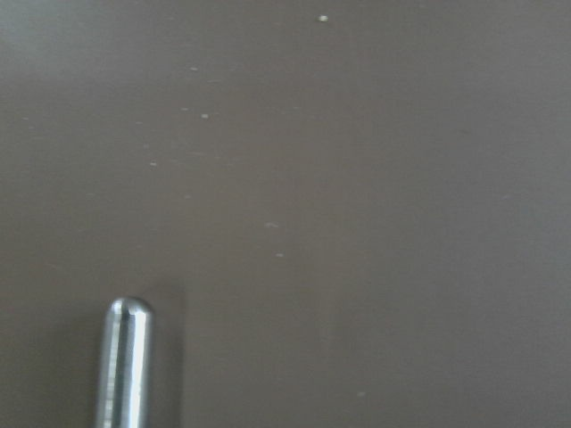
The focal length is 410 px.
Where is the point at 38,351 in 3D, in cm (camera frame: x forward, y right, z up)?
(21.9, -13.1, -7.2)

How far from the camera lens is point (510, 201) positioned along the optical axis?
22.6cm

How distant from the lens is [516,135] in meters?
0.23

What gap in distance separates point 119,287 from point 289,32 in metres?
0.18

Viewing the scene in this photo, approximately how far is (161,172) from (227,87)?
64 mm

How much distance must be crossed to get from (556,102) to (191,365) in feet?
0.82

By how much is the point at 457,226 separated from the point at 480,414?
3.73 inches

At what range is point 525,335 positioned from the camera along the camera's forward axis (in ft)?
0.69

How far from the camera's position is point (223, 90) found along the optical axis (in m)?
0.25

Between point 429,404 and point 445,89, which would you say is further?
point 445,89

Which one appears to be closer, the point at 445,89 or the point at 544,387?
the point at 544,387

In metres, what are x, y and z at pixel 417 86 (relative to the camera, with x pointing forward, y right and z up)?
(0.244, 0.077, 0.077)

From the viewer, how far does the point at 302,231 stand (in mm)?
227

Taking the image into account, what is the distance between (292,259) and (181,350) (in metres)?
0.07

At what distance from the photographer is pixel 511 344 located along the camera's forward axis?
0.21 metres

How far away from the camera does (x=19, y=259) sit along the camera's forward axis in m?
0.23

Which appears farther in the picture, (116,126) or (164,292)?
(116,126)

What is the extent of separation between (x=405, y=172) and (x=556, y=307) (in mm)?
104

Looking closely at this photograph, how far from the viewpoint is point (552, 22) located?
0.25 metres

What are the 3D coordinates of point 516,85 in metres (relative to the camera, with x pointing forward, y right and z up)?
(0.241, 0.134, 0.077)

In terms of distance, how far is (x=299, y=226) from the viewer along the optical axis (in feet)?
0.75
